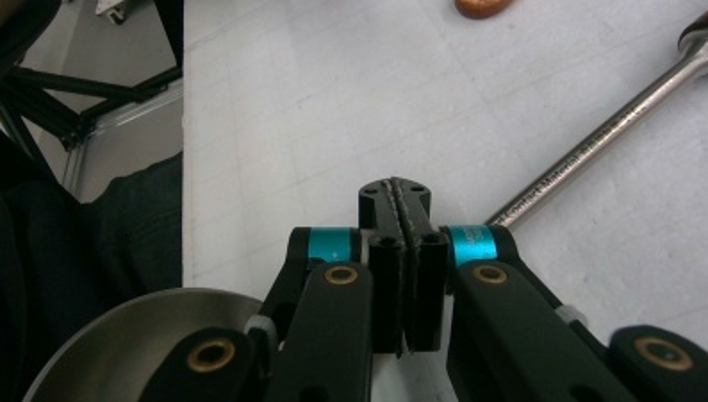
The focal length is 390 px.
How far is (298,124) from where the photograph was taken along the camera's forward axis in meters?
0.16

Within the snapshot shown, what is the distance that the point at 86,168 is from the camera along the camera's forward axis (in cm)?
133.3

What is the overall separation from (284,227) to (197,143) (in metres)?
0.07

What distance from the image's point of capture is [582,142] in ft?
0.36

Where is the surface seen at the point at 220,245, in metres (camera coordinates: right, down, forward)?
(-0.049, 0.016, 0.143)

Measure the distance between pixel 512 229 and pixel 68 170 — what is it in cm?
163.5

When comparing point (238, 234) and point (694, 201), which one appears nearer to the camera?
point (694, 201)

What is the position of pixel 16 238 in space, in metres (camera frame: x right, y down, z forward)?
(-0.212, 0.024, 0.241)

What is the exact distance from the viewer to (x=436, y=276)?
2.88 inches

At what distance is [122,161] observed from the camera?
1.28 metres

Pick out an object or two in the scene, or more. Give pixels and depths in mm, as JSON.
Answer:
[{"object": "shaft", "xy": [600, 134], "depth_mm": 107}]

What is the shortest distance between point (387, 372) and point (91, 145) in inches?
63.97

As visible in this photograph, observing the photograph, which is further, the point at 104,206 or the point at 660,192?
the point at 104,206

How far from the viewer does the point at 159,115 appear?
1333 mm

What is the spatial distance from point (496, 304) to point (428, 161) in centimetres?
7.7

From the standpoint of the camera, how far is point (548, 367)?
0.05 meters

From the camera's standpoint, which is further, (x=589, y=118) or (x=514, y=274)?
(x=589, y=118)

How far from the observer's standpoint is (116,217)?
0.27 m
